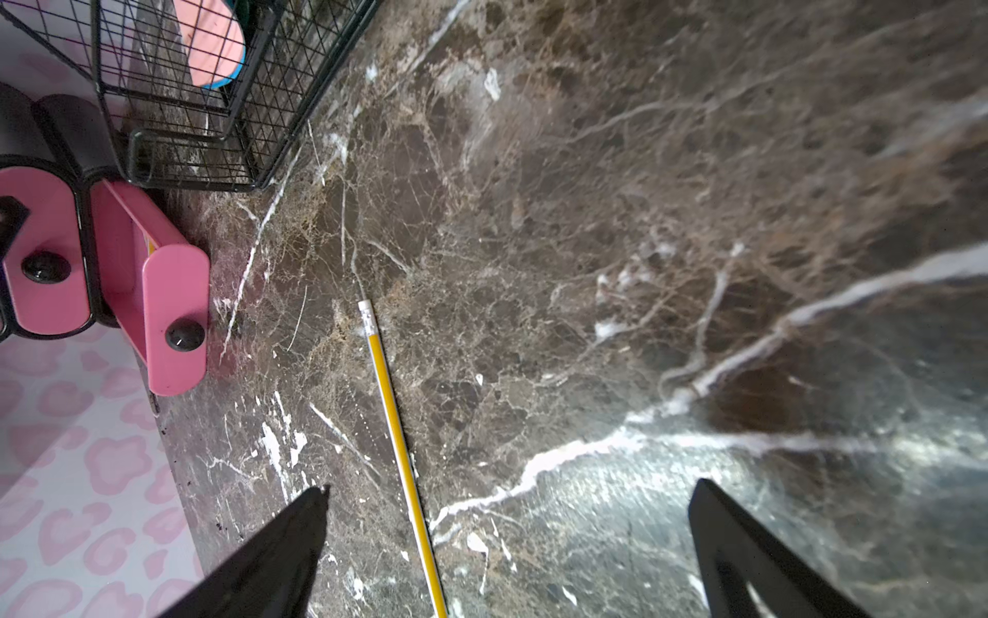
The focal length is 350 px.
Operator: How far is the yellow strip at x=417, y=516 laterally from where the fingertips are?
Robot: Left 0.049 meters
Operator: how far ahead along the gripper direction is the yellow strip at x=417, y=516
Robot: 0.074 meters
